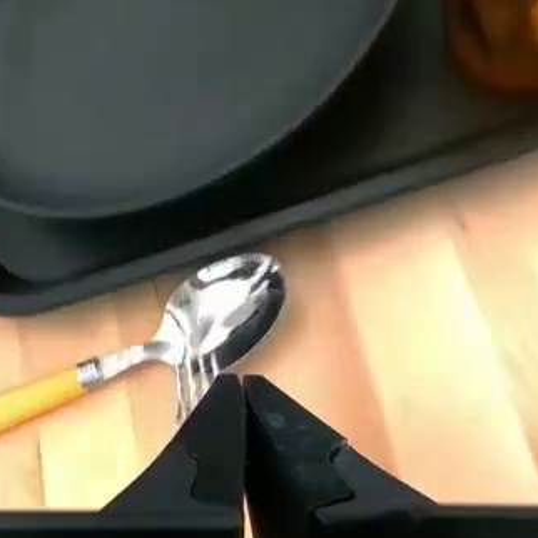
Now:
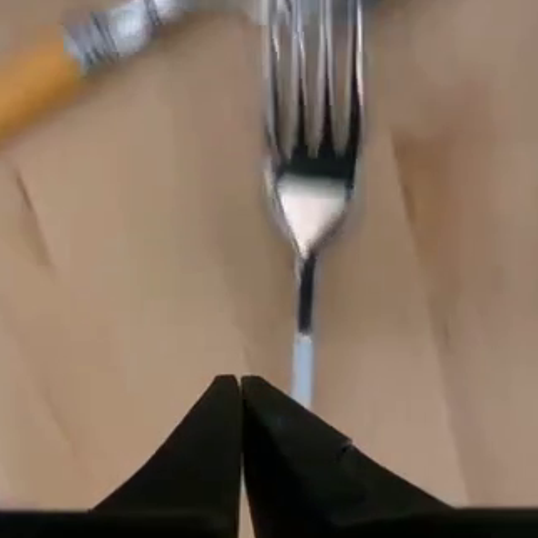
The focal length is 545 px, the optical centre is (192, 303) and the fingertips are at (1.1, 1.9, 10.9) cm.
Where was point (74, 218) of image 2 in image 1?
[64, 471]
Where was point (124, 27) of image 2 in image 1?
[109, 365]
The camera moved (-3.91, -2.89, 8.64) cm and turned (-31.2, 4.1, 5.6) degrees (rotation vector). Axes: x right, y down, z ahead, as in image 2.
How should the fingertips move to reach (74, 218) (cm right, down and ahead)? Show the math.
Same point in image 1: (64, 471)
Lens distortion: small
Corrected for the turn = (64, 471) rotated by (31.2, -4.1, -5.6) degrees = (27, 181)
Shift in x = 27 - 74 = -47 px
Pixels from centre = 27 - 192 = -165 px
Depth = (focal length * move right - pixels from centre * move ahead) / shift = (545 * (-3.91) - (-165) * 8.64) / (-47) = (-2130.95 - (-1425.6)) / (-47) = -705.35 / (-47) = 15.0 cm
Right of the camera = (x - centre x) * depth / focal length = (74 - 192) * 15.0 / 545 = -3.2 cm
Down from the camera = (y - centre y) * depth / focal length = (218 - 303) * 15.0 / 545 = -2.3 cm
Offset = (right, down, depth) - fingertips = (-3.2, -2.3, 15.0) - (1.1, 1.9, 10.9) = (-4.3, -4.2, 4.1) cm
Between the fingers? no
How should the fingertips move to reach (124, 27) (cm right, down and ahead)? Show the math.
Same point in image 1: (109, 365)
Lens distortion: small
Corrected for the turn = (109, 365) rotated by (31.2, -4.1, -5.6) degrees = (50, 63)
Shift in x = 50 - 124 = -74 px
Pixels from centre = 50 - 192 = -142 px
Depth = (focal length * move right - pixels from centre * move ahead) / shift = (545 * (-3.91) - (-142) * 8.64) / (-74) = (-2130.95 - (-1226.88)) / (-74) = -904.07 / (-74) = 12.2 cm
Right of the camera = (x - centre x) * depth / focal length = (124 - 192) * 12.2 / 545 = -1.5 cm
Down from the camera = (y - centre y) * depth / focal length = (27 - 303) * 12.2 / 545 = -6.2 cm
Offset = (right, down, depth) - fingertips = (-1.5, -6.2, 12.2) - (1.1, 1.9, 10.9) = (-2.6, -8.1, 1.3) cm
Between the fingers? no
